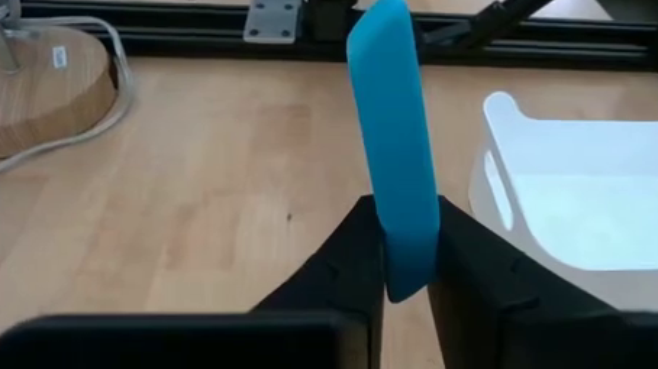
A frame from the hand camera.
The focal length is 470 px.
Input: what length is the blue eraser seen at <379, 45>
I need it in cm.
Output: It comes to about 5.3 cm.
Input: How far should the jaws open to grab the blue eraser seen at <379, 45>? I need it in cm.
Output: 1.1 cm wide.
Input: Could you estimate how far the blue eraser seen at <379, 45> is from the camera? I need it in cm.
Output: The camera is 7.9 cm from the blue eraser seen at <379, 45>.
